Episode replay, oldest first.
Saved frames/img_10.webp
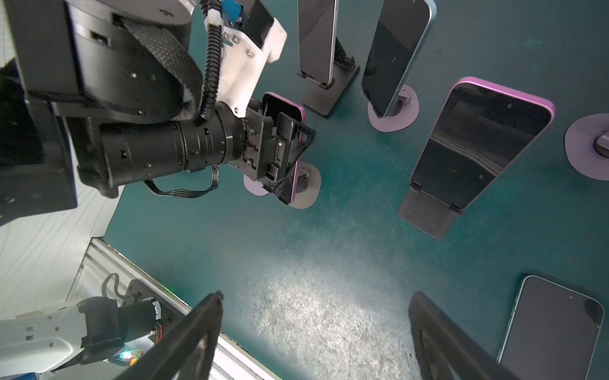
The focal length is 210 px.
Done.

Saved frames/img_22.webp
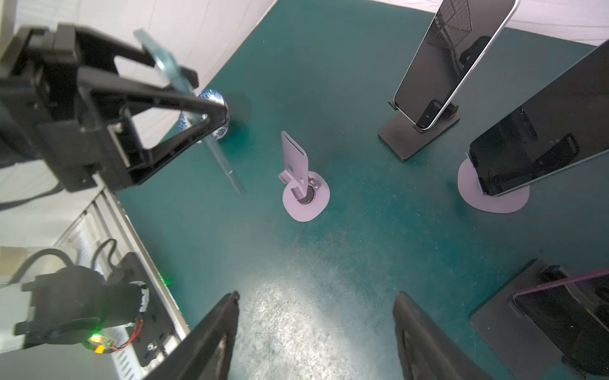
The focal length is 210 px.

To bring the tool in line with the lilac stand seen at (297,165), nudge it left.
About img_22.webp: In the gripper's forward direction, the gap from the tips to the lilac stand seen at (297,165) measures 8 in.
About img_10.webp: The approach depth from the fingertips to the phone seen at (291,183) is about 9 in.
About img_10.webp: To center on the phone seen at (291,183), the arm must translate left.
